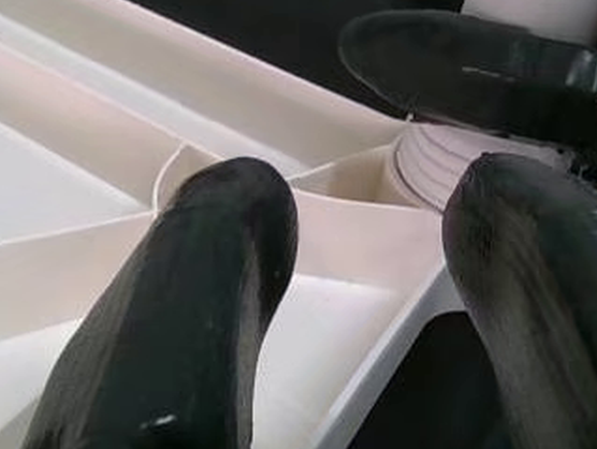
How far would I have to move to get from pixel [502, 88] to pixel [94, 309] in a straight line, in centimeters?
about 12.2 cm
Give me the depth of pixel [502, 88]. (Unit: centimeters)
about 16.8 cm
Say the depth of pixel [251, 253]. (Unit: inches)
about 3.1 in
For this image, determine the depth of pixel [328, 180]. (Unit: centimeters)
about 23.2 cm
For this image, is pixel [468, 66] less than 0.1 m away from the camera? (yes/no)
no
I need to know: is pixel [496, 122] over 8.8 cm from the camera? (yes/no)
yes
